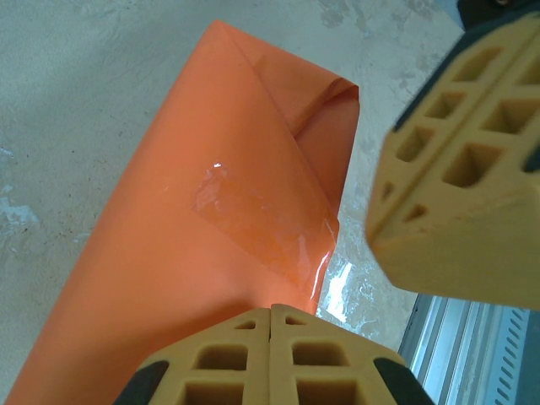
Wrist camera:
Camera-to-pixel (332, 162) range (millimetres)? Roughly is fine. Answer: 121 mm
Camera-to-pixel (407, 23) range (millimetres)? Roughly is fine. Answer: 447 mm
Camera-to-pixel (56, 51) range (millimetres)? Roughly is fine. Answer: 246 mm
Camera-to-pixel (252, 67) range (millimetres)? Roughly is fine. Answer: 113 mm
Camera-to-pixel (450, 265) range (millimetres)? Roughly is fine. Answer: 69 mm
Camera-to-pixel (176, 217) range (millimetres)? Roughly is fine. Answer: 90 mm
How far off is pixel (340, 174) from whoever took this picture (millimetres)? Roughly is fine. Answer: 121 mm
